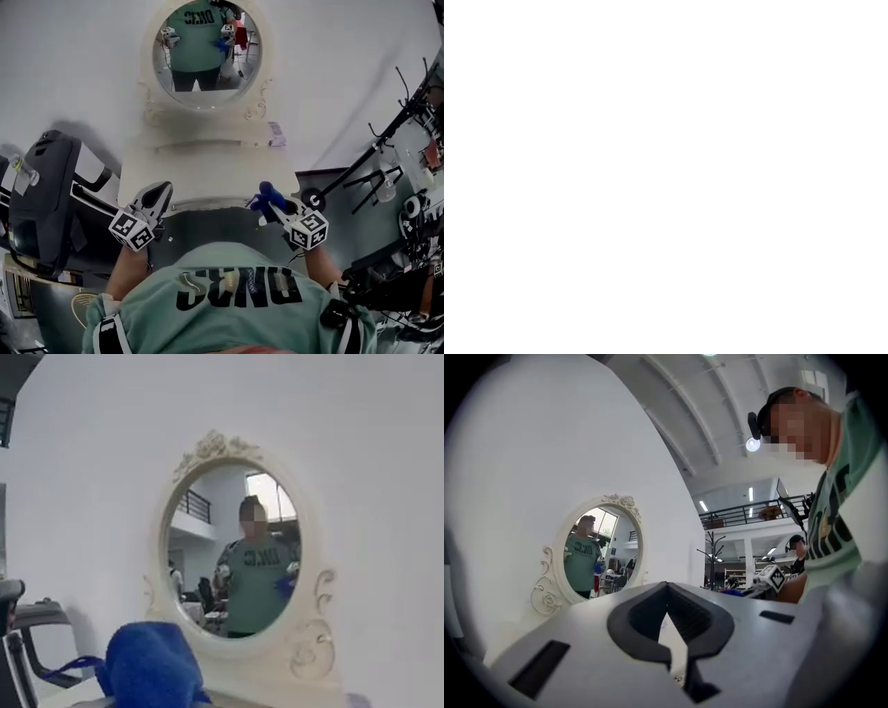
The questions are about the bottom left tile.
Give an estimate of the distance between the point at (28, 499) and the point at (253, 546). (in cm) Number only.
182.4

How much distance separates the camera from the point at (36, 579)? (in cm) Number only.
115.4

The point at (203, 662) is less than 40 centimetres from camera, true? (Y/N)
N

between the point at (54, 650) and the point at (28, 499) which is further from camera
point at (28, 499)

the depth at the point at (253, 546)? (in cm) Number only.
68.8

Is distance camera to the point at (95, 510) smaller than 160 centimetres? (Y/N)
Y

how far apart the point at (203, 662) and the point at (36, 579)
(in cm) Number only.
143.6

